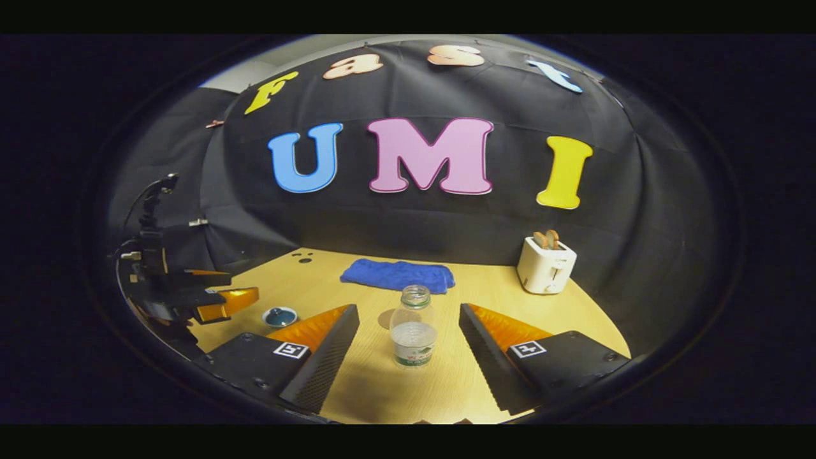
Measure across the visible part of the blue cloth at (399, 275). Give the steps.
Actual size ~ 35.6 cm
Edges: (345, 270), (453, 280)
Apparent size = sqrt((453 - 345)**2 + (280 - 270)**2) = 108 px
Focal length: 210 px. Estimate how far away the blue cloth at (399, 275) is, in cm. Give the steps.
Distance from the camera = focal length * actual size / apparent size = 210 * 35.6 / 108 = 69.2 cm
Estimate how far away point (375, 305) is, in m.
0.525
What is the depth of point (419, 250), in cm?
75.7
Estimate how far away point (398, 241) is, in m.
0.758
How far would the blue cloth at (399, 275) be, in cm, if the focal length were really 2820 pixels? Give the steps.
Distance from the camera = focal length * actual size / apparent size = 2820 * 35.6 / 108 = 929.6 cm
